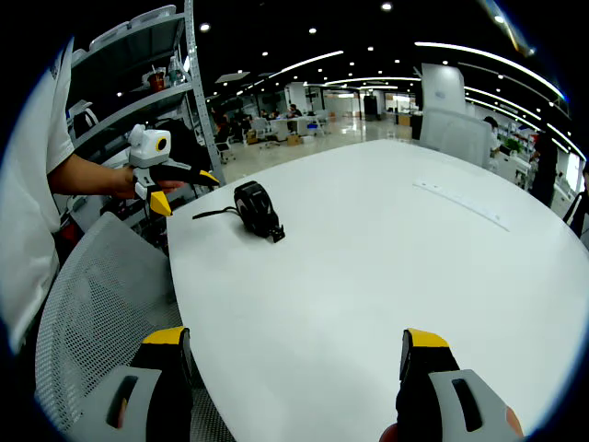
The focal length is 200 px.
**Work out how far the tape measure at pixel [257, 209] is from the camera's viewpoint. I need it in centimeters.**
~31.2 centimeters

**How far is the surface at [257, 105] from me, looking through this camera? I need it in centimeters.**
~491.2 centimeters

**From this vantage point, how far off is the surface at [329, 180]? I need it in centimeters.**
~49.8 centimeters

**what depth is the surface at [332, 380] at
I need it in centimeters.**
~13.9 centimeters

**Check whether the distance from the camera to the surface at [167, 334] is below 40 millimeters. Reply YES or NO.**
NO

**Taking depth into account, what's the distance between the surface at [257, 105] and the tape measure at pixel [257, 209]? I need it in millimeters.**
~6080 millimeters

